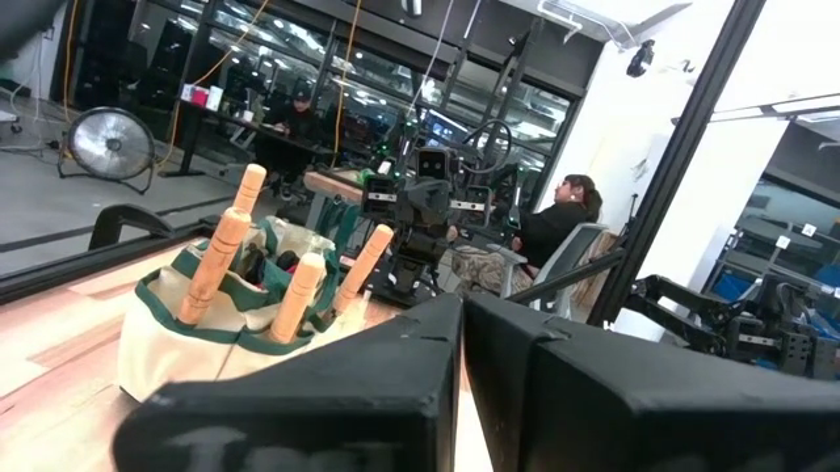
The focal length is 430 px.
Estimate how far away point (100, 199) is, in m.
2.945
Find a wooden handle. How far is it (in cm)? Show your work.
Position in the image: (234, 223)
Endpoints: (185, 321), (241, 210)
Size in the image = √((241 − 185)² + (321 − 210)²) = 124 px
Actual size ≈ 9.0 cm
Depth = focal length × actual size ÷ size in the image = 430 × 9.0 ÷ 124 = 31.2 cm
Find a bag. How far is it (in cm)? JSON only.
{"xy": [173, 352], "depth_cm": 30.0}
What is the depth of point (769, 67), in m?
3.423
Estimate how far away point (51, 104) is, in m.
4.031
